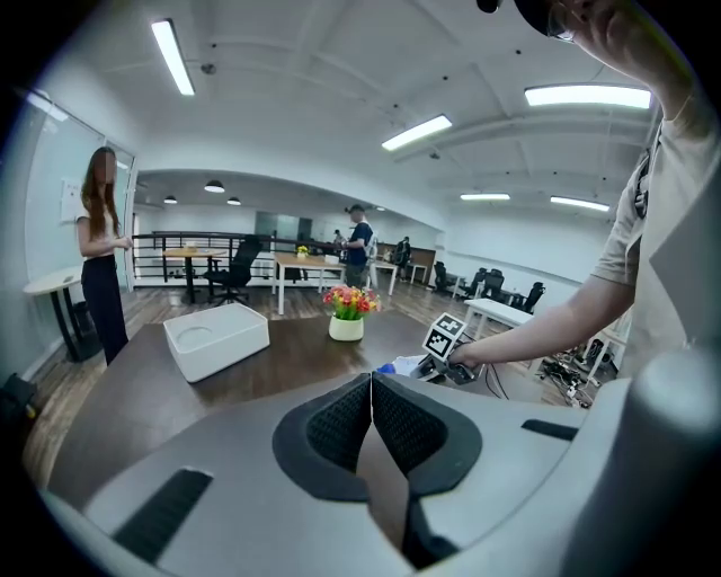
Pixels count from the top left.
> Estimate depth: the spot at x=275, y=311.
2.34 m.
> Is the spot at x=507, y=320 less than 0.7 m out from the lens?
No.
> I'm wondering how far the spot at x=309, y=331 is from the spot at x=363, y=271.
2.10 m.
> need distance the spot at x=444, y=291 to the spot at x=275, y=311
5.33 m.
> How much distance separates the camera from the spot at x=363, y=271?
2.66 m.
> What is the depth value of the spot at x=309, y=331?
0.61 m.
